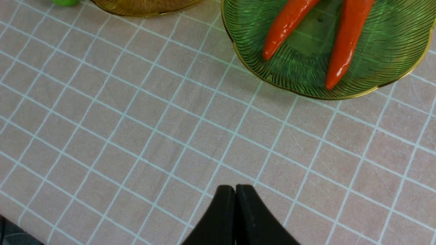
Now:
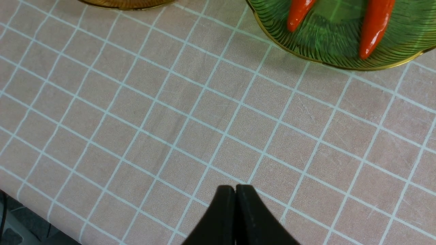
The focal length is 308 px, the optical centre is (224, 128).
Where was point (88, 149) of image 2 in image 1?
[89, 177]
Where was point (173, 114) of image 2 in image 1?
[171, 143]
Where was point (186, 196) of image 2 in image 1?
[182, 223]
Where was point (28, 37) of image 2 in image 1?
[35, 70]
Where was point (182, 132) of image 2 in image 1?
[180, 161]
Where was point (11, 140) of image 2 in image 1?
[15, 167]
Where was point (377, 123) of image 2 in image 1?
[361, 154]
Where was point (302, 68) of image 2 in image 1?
[291, 102]
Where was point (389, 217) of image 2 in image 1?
[375, 244]
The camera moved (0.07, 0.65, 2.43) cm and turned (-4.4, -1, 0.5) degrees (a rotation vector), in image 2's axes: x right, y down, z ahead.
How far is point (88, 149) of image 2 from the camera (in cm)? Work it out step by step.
Match in image 1: (89, 177)
Lens distortion: small
With the camera's turn undone = (89, 177) rotated by (4.4, 1, -0.5) degrees = (97, 154)
Shift in x = 97 - 88 = 9 px, too small to triangulate
Estimated depth ≈ 37.7 cm
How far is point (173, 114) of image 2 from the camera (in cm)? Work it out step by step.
Match in image 1: (171, 143)
Lens distortion: small
With the camera's turn undone = (171, 143) rotated by (4.4, 1, -0.5) degrees = (177, 120)
Shift in y = 120 - 114 = 6 px, too small to triangulate
Estimated depth ≈ 36.9 cm
